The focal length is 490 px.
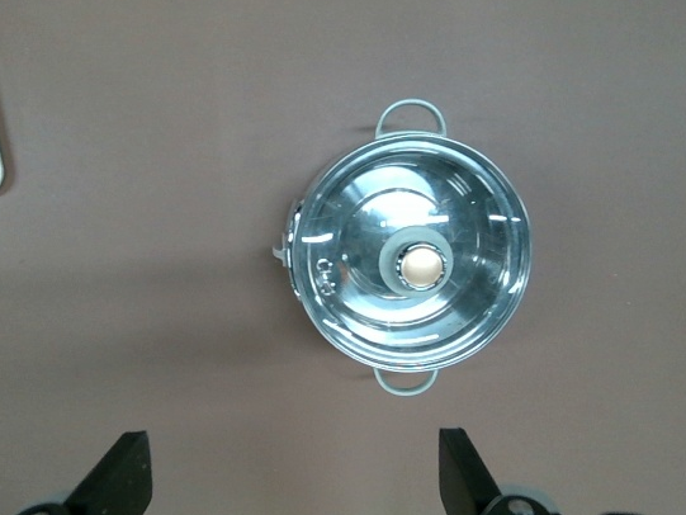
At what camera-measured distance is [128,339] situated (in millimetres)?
630

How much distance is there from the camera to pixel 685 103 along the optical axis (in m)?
0.607

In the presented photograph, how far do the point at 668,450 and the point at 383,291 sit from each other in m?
0.469

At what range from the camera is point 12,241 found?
605 mm

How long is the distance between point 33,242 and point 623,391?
2.606 ft

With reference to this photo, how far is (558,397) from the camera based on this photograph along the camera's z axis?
66.1cm

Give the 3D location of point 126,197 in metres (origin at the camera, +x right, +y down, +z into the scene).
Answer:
(-0.270, -0.075, 0.602)

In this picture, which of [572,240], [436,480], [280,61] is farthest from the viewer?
[436,480]

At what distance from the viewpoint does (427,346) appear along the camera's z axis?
531 mm

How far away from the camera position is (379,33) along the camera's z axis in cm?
58.3

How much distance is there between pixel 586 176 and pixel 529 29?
7.53 inches

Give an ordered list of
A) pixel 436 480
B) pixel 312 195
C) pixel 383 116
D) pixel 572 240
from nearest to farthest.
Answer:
1. pixel 312 195
2. pixel 383 116
3. pixel 572 240
4. pixel 436 480

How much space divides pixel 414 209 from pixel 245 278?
22.8cm

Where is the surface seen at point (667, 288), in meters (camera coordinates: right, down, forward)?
(0.420, 0.040, 0.642)

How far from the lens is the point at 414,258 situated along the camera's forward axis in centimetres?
44.3

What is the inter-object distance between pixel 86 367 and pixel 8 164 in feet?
0.901

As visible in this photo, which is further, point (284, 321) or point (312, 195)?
point (284, 321)

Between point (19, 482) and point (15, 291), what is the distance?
270 millimetres

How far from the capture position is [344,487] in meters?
0.671

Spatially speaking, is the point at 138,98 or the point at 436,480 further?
the point at 436,480

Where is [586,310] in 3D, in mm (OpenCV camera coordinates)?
(316, 68, 643)

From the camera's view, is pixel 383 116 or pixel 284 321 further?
pixel 284 321

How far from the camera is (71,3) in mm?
565
